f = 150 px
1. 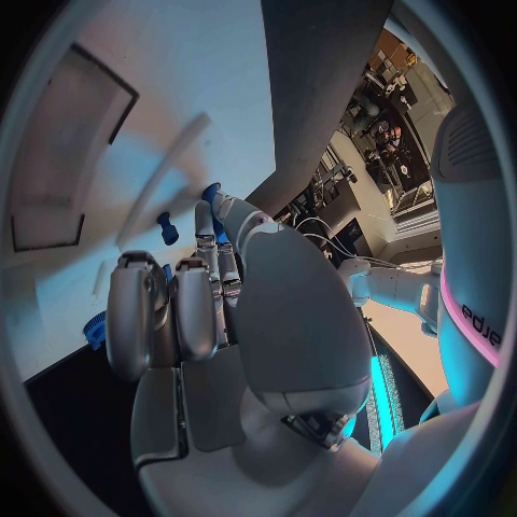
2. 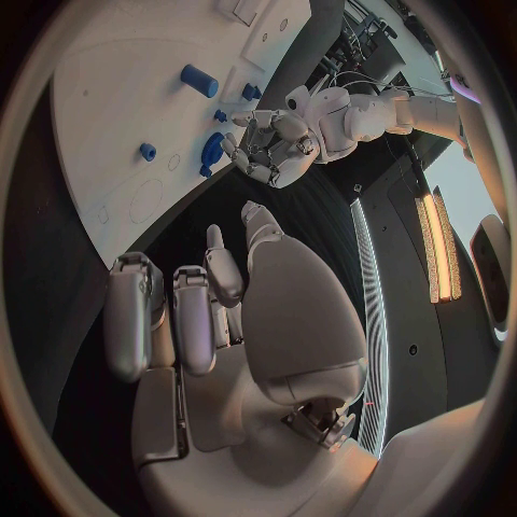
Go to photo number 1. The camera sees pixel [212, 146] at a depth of 84 mm.
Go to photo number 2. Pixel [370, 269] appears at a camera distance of 1707 mm.
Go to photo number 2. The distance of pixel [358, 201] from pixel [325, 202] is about 1634 mm.
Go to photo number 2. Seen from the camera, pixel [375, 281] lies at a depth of 1582 mm.
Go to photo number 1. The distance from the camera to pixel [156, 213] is 93 mm.
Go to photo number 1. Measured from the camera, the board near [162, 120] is 47 mm away.
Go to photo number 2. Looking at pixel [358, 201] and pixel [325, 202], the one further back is pixel [358, 201].
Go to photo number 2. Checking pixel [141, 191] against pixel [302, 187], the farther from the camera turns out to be pixel [302, 187].
